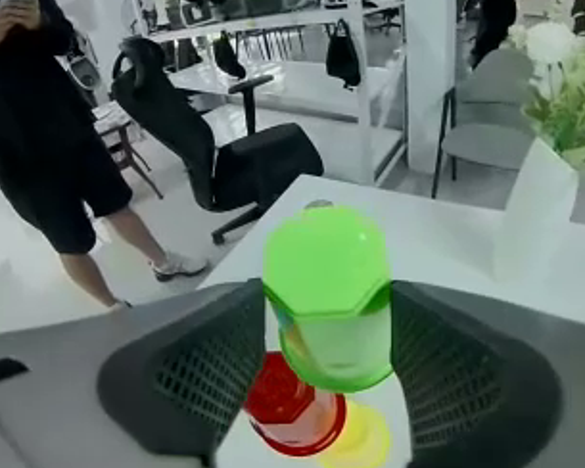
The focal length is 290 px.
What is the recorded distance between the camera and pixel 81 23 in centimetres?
315.3

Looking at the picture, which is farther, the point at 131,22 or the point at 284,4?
the point at 131,22

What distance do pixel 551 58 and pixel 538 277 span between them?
0.978 feet

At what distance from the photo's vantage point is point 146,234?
4.243 ft

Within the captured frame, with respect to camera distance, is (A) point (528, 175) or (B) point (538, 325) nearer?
(B) point (538, 325)

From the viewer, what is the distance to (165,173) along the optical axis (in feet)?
7.446

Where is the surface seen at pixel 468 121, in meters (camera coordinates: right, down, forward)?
(0.895, -0.526, 1.215)

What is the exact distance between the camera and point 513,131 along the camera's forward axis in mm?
1060

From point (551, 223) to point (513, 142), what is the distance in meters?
1.099

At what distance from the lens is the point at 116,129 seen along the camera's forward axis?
1.561 meters

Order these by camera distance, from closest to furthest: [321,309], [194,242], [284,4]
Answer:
[321,309], [284,4], [194,242]

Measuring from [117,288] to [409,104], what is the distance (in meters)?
1.886

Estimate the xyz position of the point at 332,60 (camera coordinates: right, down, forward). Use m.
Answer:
(0.149, -0.670, 0.977)

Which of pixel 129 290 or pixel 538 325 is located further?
pixel 129 290

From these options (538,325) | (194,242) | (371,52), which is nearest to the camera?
(538,325)

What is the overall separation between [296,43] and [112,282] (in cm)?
397.7

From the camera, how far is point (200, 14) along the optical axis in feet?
4.798

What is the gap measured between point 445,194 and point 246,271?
1406 mm

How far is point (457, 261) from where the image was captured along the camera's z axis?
377 millimetres

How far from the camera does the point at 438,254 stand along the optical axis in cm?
39.4

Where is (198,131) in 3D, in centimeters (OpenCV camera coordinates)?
(-43.1, -43.7, 121.6)

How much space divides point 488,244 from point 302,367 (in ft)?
1.204

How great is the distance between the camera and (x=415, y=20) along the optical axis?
104.3 cm
